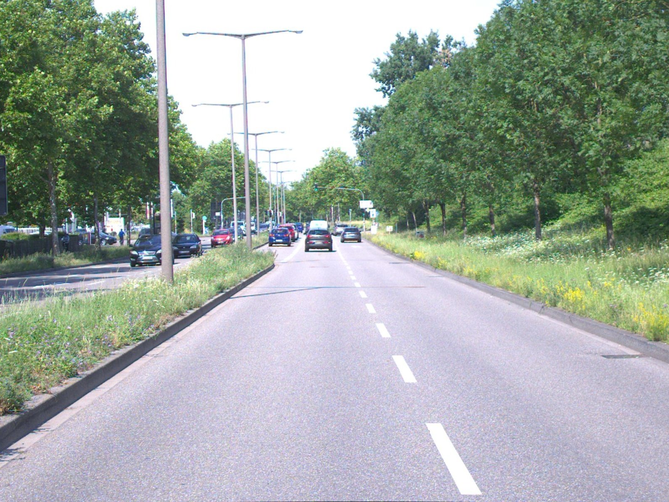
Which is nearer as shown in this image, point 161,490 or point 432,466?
point 161,490

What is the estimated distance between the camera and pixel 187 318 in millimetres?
21423

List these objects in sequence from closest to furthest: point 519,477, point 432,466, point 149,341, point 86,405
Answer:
1. point 519,477
2. point 432,466
3. point 86,405
4. point 149,341

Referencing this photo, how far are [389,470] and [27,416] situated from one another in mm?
2954

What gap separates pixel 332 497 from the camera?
325 inches

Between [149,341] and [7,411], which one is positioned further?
[149,341]

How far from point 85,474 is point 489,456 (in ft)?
8.83

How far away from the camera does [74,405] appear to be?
1201cm

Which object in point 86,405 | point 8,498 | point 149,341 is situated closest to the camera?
point 8,498

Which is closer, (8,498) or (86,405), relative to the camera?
(8,498)

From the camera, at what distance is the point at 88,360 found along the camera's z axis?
1318 centimetres

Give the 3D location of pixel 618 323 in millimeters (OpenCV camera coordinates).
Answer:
(4084, 1031, 20563)

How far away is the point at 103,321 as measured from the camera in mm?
17580

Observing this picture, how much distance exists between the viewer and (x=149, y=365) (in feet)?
51.5

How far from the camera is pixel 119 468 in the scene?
9139mm

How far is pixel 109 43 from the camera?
78.9 metres

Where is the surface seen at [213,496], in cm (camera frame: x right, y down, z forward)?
(-68, 138, 810)

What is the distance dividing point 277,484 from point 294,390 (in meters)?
4.86

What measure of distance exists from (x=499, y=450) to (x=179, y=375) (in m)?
5.70

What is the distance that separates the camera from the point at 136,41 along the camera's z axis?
7952 centimetres

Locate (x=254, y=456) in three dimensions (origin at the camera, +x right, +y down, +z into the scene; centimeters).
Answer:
(-53, 136, 957)

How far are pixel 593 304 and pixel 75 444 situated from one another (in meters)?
14.1

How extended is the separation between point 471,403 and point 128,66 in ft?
220
